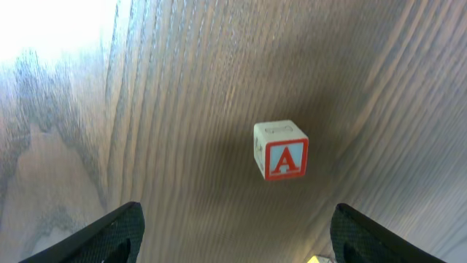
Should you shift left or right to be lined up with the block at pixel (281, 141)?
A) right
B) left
A
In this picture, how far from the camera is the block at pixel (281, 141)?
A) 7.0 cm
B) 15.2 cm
B
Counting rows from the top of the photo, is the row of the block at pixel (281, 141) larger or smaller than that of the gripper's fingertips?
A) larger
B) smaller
B
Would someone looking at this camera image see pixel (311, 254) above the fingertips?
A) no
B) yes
A
